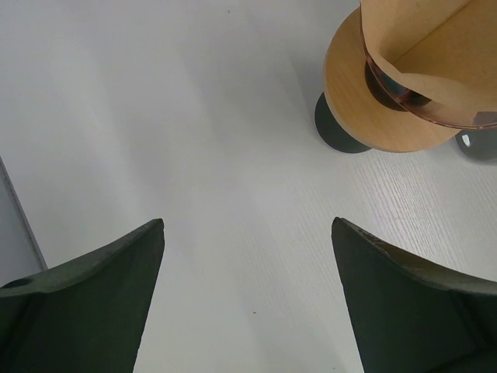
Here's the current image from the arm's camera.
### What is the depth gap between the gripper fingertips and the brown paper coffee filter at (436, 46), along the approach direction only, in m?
0.124m more.

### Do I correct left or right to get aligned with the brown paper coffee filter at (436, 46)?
Should be right.

